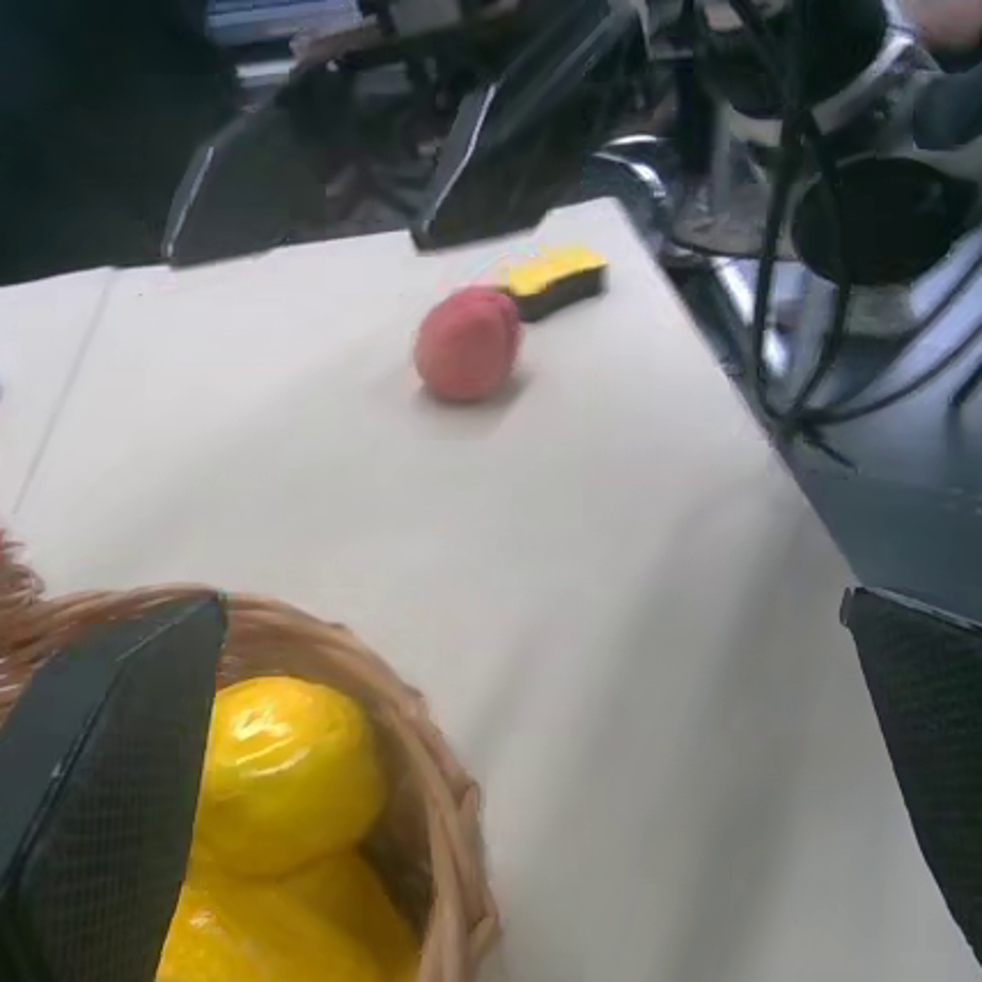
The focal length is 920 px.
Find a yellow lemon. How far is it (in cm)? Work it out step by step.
Pixel: (290, 774)
Opposite edges: (280, 873), (309, 683)
Span in the image = √((309 - 280)² + (873 - 683)²) = 192 px
Actual span ≈ 5.2 cm
Distance = focal length × actual span / span in the image = 920 × 5.2 / 192 = 24.9 cm
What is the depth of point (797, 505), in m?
0.441
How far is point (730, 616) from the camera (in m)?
0.391
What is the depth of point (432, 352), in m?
0.512
